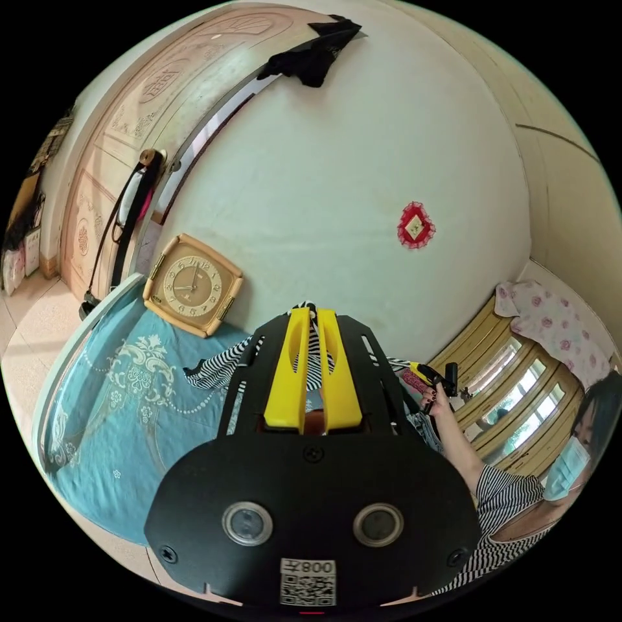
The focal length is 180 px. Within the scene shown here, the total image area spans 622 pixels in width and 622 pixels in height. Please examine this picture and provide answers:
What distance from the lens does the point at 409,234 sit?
804mm

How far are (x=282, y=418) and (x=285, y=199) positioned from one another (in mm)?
744

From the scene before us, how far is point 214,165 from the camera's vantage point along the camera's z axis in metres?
0.464

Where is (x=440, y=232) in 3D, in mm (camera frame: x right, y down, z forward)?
(722, -483, 824)

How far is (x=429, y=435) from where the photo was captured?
855 mm

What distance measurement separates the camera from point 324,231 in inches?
28.44

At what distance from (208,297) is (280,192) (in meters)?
0.504

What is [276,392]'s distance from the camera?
7.1 centimetres

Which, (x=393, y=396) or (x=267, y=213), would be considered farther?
(x=267, y=213)

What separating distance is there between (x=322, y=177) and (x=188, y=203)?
20.80 inches

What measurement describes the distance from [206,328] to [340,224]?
722 millimetres

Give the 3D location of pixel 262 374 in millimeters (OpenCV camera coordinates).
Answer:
(-23, 26, 78)

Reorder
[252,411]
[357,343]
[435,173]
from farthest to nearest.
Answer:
1. [435,173]
2. [357,343]
3. [252,411]

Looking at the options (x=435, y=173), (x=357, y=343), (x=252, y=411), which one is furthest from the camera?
(x=435, y=173)

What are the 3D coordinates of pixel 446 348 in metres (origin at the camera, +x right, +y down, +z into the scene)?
(1.325, 0.317, 1.510)

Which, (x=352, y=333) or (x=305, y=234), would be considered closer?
(x=352, y=333)

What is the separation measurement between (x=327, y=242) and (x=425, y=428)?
127.2cm

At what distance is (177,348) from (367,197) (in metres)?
0.977

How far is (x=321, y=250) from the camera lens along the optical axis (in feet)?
2.521

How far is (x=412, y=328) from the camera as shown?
4.073 feet

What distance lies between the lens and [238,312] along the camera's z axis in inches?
33.26

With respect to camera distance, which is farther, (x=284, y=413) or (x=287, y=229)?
(x=287, y=229)

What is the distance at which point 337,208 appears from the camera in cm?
67.5
